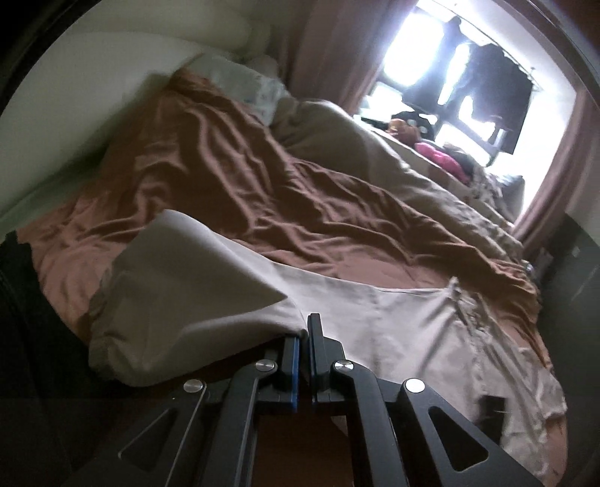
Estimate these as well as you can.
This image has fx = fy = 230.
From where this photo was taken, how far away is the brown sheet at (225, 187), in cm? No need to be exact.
41 centimeters
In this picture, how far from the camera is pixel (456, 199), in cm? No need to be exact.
89 centimeters
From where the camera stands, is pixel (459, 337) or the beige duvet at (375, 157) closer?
pixel (459, 337)
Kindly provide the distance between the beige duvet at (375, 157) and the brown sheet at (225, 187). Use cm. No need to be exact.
61 centimeters
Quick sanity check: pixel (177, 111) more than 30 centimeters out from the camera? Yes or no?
yes
